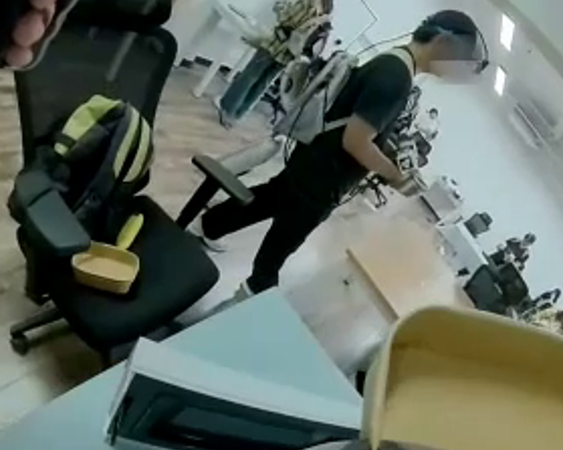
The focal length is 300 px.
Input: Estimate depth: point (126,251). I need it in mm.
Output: 880 millimeters
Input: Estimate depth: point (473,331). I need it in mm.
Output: 118 millimeters
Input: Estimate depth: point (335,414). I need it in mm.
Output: 305 millimeters
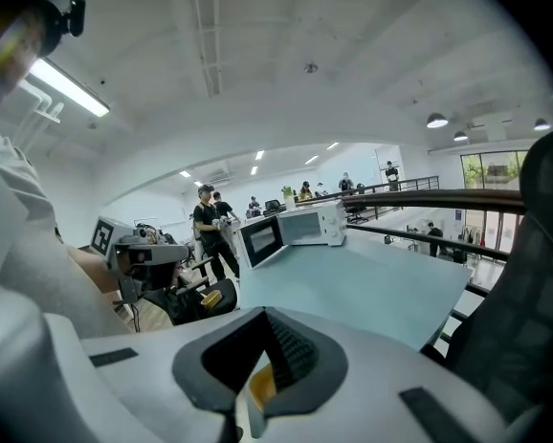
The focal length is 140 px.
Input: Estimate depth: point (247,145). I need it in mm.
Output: 2398 millimeters
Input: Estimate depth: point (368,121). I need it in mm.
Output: 2997 millimeters
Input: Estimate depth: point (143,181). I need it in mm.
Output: 1958 millimeters
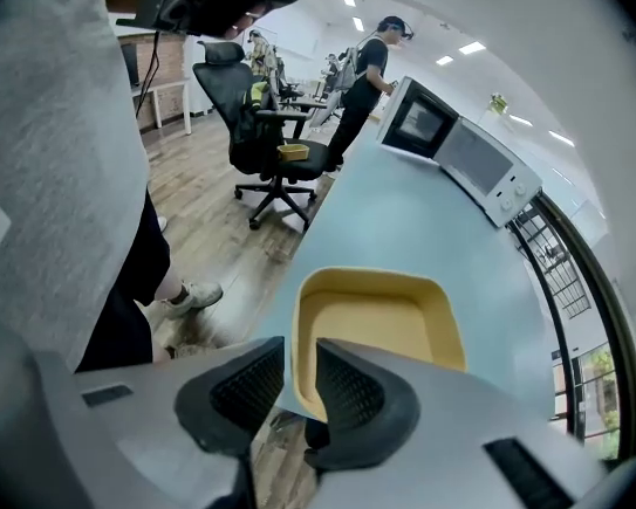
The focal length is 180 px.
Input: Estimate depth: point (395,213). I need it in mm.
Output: 329 millimeters
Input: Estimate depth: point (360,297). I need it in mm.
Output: 162 millimeters
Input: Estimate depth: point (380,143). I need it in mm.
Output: 551 millimeters
